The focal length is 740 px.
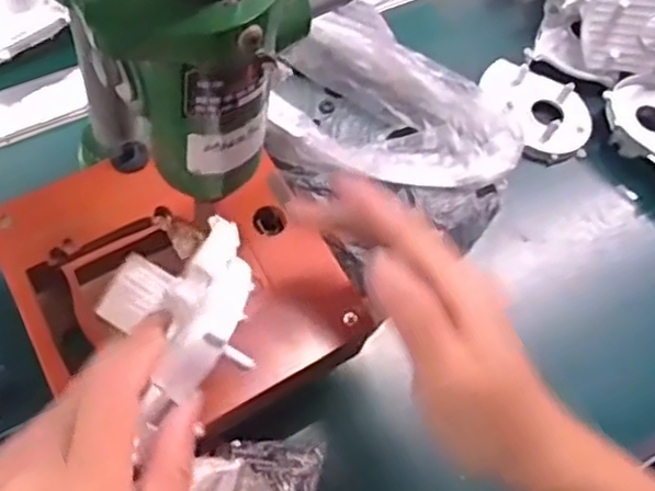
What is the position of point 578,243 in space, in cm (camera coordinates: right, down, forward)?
(16.0, -0.4, 49.3)

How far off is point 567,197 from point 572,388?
0.13 meters

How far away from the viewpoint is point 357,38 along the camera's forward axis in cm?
49.0

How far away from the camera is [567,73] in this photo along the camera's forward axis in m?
0.55

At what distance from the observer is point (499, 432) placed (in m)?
0.31

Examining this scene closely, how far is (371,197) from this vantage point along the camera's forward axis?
12.36 inches

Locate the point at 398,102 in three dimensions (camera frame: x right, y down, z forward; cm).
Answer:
(4.8, -10.1, 51.0)

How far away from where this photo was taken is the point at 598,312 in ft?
1.57

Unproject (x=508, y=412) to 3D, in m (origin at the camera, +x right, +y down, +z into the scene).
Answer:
(0.069, 0.063, 0.307)

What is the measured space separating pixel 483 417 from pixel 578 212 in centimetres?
25.2

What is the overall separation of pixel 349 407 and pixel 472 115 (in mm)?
206

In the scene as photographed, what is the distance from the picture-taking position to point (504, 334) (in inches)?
12.16

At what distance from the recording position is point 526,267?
0.49 metres

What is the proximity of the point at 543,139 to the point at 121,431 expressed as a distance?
1.244 ft

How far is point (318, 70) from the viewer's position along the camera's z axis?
0.51 m

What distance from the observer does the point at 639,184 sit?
1.747ft

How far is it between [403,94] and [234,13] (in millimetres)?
312

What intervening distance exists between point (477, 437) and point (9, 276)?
0.753 feet
